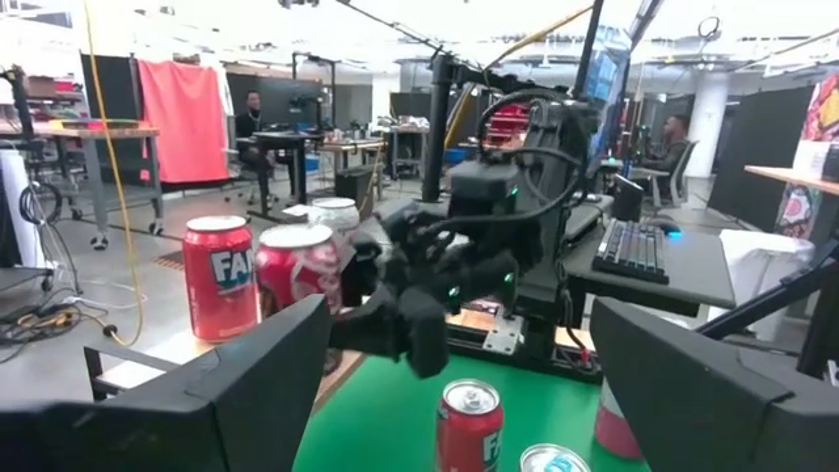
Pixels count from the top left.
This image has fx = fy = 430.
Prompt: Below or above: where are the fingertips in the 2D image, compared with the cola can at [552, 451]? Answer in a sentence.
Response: The fingertips appear above the cola can at [552, 451] in the 2D image.

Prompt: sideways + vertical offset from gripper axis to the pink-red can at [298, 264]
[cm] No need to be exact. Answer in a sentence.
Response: The alignment correction needed for the pink-red can at [298, 264] in the gripper's own frame is 12 cm left and 8 cm down.

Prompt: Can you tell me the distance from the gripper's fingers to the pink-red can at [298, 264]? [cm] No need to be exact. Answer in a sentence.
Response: From the fingertips, the distance to the pink-red can at [298, 264] comes to 27 cm.

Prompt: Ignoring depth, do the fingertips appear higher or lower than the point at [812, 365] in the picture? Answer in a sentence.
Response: The fingertips are higher in the picture.

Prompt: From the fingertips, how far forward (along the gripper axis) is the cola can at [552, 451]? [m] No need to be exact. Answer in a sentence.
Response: Depth-wise, along the approach, the cola can at [552, 451] lies in front of the fingers by 0.16 m.

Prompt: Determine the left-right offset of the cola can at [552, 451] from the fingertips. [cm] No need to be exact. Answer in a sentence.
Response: The TCP must translate sideways to align with the cola can at [552, 451], by 9 cm right.

